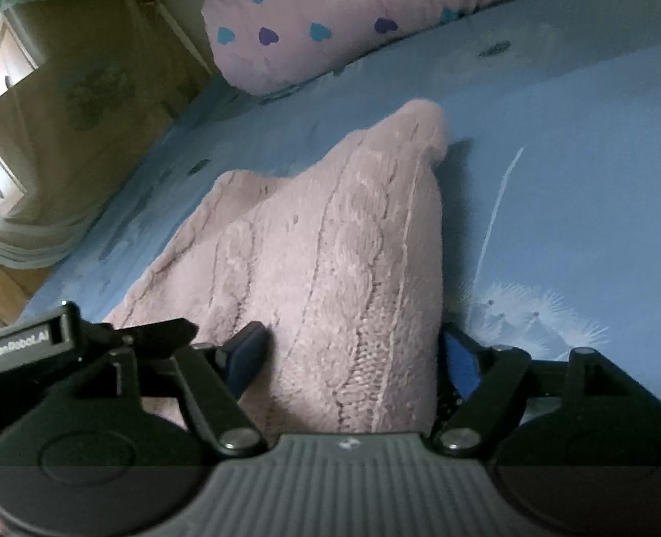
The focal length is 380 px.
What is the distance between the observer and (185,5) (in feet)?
3.755

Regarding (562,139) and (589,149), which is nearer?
(589,149)

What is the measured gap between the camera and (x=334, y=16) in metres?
0.562

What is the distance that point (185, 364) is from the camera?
0.089m

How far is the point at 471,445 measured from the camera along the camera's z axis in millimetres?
56

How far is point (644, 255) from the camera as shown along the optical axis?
119 mm

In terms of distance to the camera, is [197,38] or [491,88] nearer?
[491,88]

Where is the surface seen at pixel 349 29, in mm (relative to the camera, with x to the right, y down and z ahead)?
(30, -429, 579)

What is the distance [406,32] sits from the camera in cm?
57.3

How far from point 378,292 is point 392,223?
0.033 metres

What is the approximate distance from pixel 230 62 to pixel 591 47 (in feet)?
2.239

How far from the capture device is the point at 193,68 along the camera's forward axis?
1.307 m

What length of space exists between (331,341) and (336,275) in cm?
2.7

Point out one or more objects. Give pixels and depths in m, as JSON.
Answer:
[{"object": "sweater", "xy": [336, 252], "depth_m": 0.147}]

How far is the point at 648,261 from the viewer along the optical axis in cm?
11.6

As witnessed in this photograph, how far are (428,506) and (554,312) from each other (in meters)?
0.120

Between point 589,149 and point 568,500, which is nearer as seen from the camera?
point 568,500

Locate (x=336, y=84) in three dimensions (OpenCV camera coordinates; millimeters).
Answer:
(8, -320, 601)
